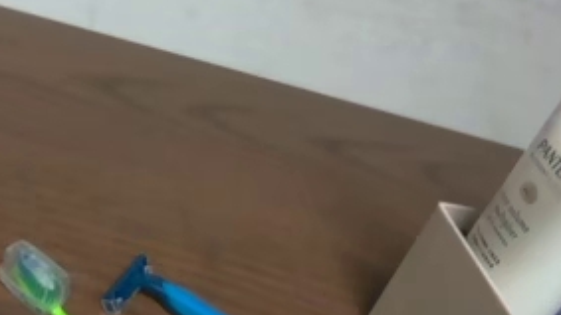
camera-to-pixel column 383, row 252 distance (inches) = 18.0
range to pixel column 28, row 104 (inches) = 17.7
measured depth of pixel column 371, row 78 (inches) = 25.6
